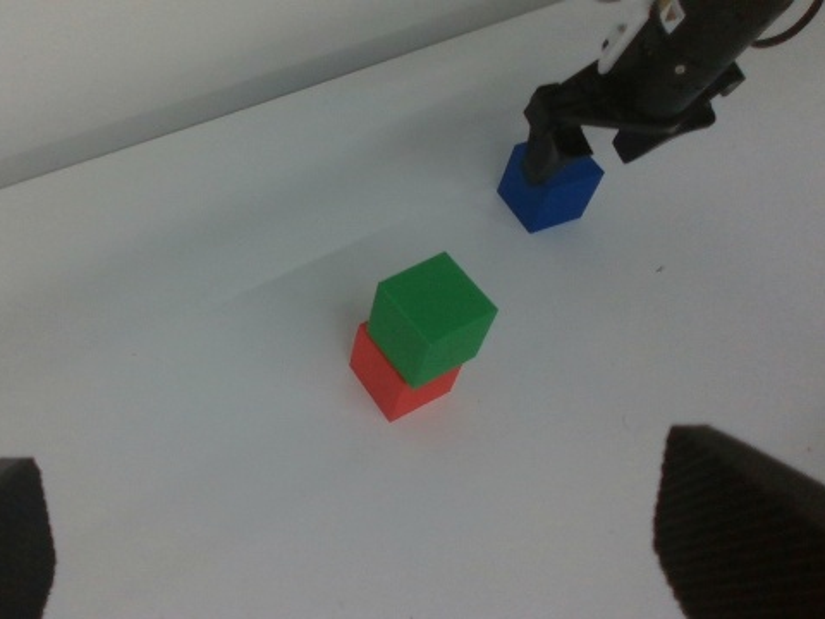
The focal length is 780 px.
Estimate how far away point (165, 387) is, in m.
0.495
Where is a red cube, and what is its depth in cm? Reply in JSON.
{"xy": [394, 373], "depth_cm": 46.5}
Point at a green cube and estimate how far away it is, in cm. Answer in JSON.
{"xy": [435, 313], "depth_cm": 43.0}
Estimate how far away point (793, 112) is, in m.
0.721
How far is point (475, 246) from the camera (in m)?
0.591
